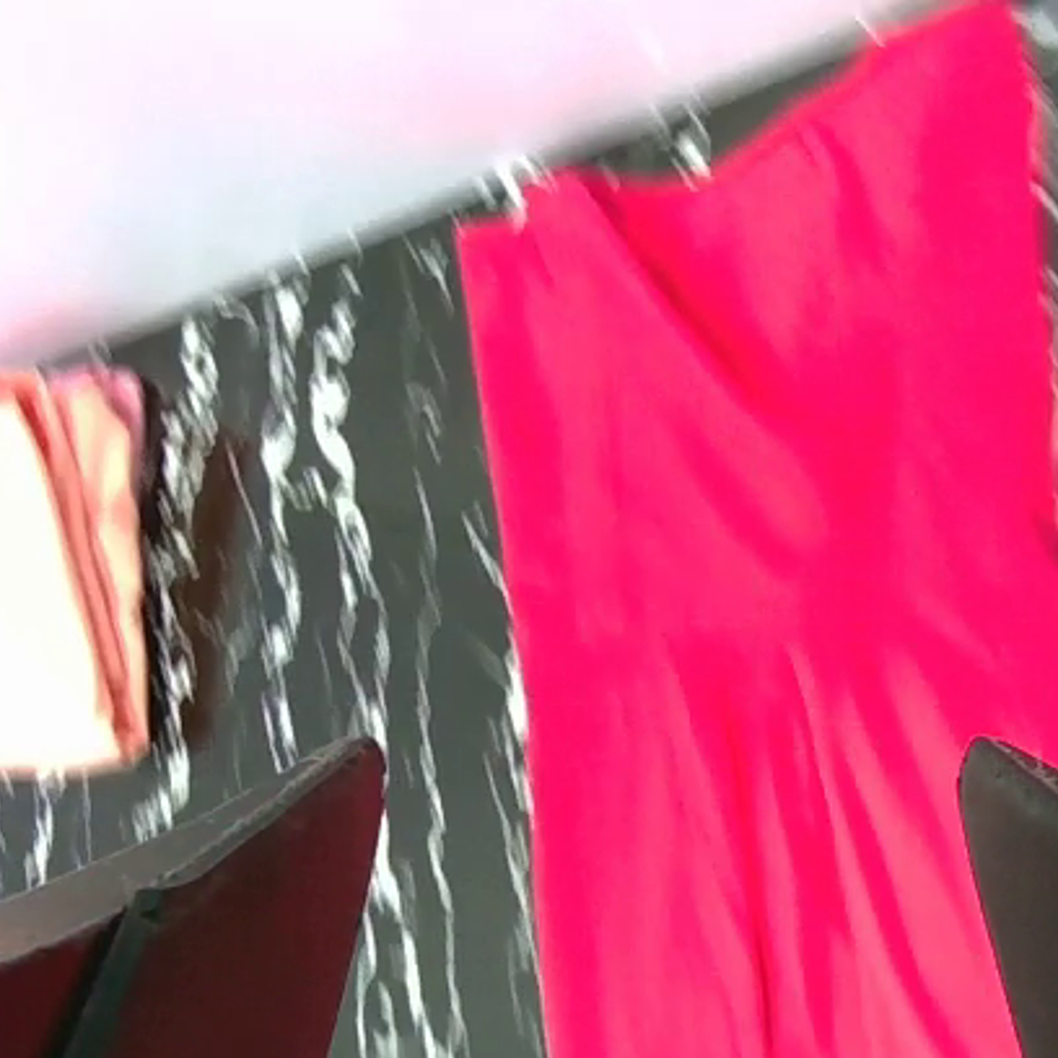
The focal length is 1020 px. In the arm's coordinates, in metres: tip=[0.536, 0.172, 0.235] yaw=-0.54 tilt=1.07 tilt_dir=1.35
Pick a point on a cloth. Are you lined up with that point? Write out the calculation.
Cloth: pixel (763, 377)
Spot straight below the gripper: (1005, 753)
Error right in the image ≈ -0.082 m
Error up in the image ≈ 0.143 m
Image right, in the arm's axes = (cos(yaw), sin(yaw)) = (cos(-0.54), sin(-0.54)) = (0.858, -0.514)
Image up, in the arm's axes = (-sin(yaw), cos(yaw)) = (0.514, 0.858)
Move = error right · image right + error up · image up = -0.082 · (0.858, -0.514) + 0.143 · (0.514, 0.858) = (0.003, 0.165) m
Goal = tip + move = (0.536, 0.172) + (0.003, 0.165) = (0.539, 0.337) m
Length of the move = √(0.003² + 0.165²) = 0.165 m
Lined up (within 0.02 m)? 0.165 ≥ 0.02, so no
